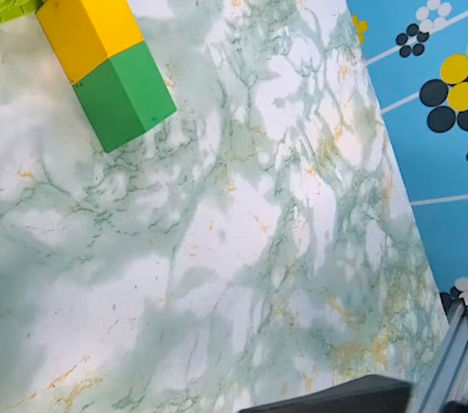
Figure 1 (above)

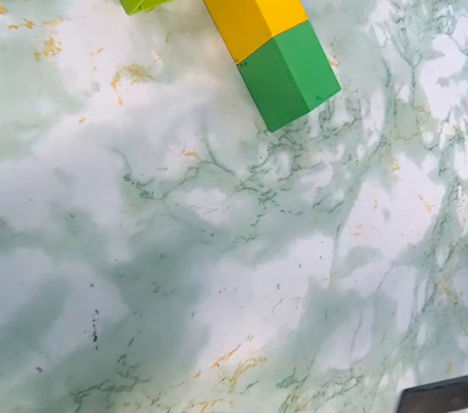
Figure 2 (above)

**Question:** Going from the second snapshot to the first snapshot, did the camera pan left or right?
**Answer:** right

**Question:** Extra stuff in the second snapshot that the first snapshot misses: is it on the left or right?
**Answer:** left

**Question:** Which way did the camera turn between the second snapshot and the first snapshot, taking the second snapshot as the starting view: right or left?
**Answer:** right

